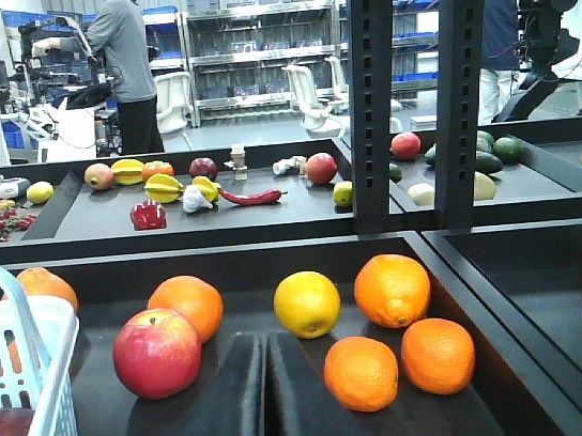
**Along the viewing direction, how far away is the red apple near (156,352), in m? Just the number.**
0.572

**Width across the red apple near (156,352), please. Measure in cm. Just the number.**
9.3

